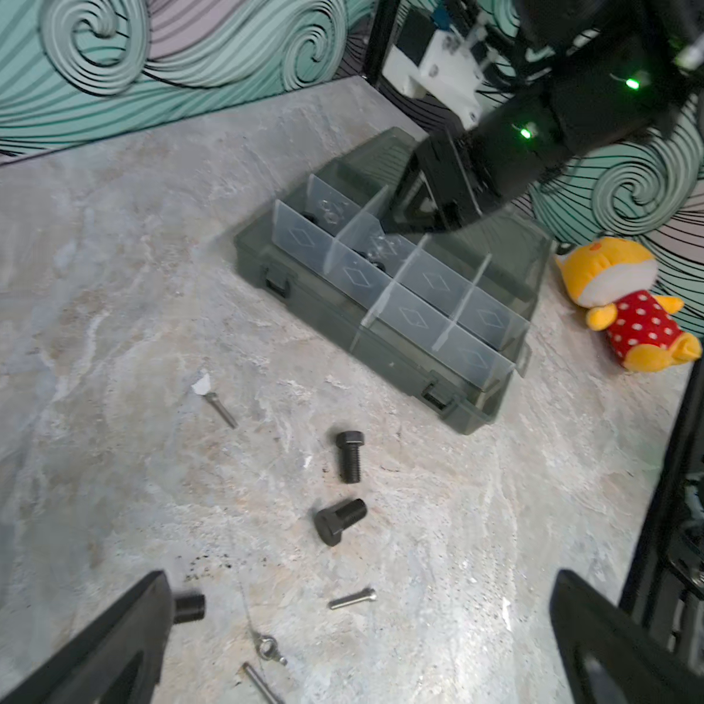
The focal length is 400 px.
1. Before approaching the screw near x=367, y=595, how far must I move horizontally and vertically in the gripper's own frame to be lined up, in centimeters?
Right 0.4 cm; down 20.1 cm
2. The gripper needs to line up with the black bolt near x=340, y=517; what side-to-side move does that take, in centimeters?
Left 1.7 cm
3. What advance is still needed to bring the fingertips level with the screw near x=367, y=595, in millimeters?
132 mm
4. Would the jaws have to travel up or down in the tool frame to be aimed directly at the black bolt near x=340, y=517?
Down
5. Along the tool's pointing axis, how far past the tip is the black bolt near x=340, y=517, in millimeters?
165 mm
